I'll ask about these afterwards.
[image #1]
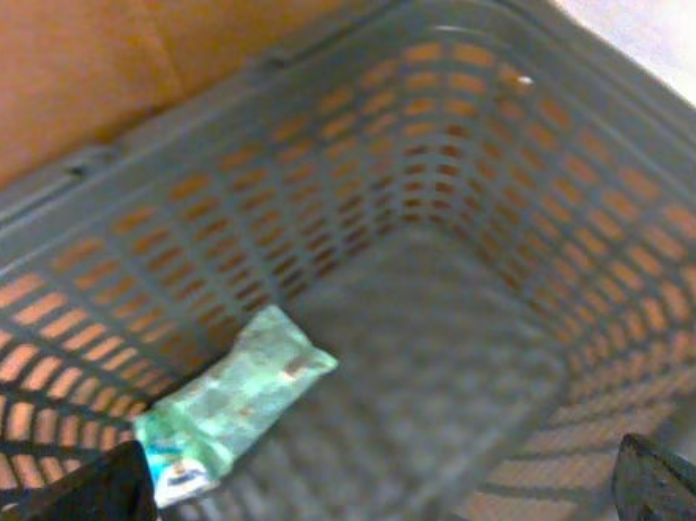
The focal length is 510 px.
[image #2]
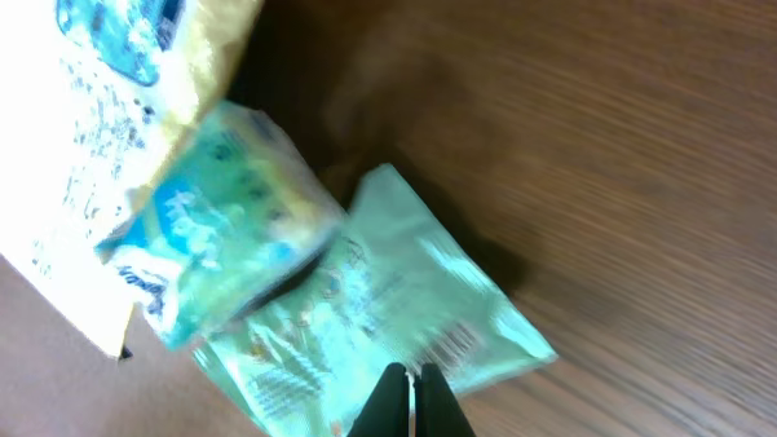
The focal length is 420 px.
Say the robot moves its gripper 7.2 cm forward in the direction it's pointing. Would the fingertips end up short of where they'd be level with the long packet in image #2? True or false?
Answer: False.
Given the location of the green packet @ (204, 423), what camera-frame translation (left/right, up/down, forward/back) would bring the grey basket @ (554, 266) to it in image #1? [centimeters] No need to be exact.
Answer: left 28 / down 13 / back 0
